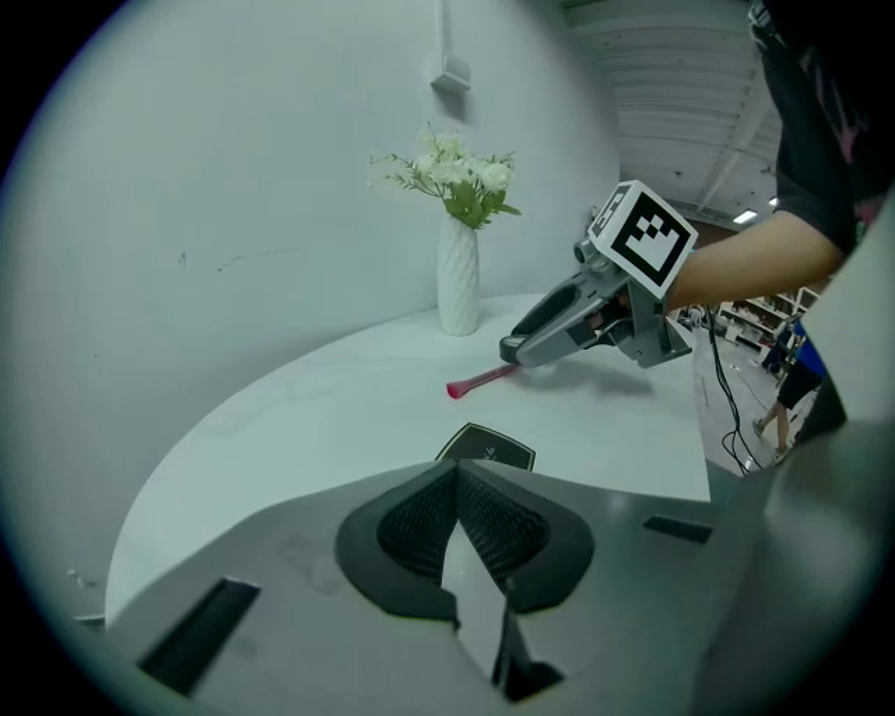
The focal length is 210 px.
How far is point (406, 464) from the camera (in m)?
0.16
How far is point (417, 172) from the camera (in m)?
0.24
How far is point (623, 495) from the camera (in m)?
0.06
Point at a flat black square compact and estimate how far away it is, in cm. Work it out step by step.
Pixel: (485, 450)
Edge pixels: (450, 440), (532, 450)
Apparent span = sqrt((532 - 450)**2 + (450 - 440)**2) = 83 px
Real span ~ 6.5 cm
Depth = focal length * real span / apparent span = 210 * 6.5 / 83 = 16.4 cm
